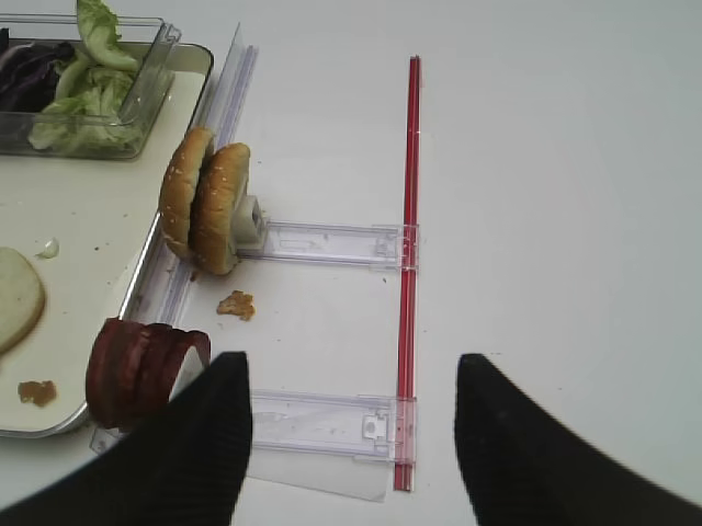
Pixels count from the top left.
<question>Is the crumb at (236, 302) on the gripper's right or left side?</question>
<answer>left</answer>
<question>How far in the gripper's pointing direction does the crumb at (236, 302) lie beyond the fingertips? Write numbers in words.</question>
<answer>twenty-four centimetres</answer>
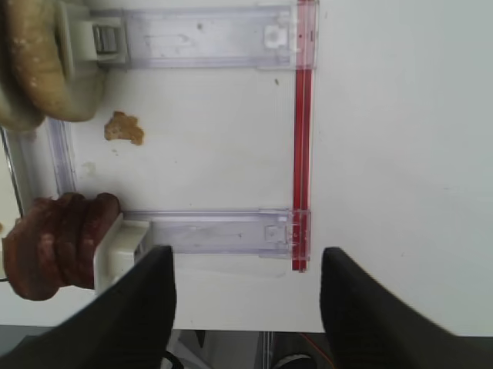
<question>Is the meat patties at (54, 244) on the gripper's right or left side?</question>
<answer>left</answer>
<question>How far in the gripper's pointing direction does the meat patties at (54, 244) lie beyond the fingertips? Write numbers in words.</question>
<answer>nine centimetres</answer>
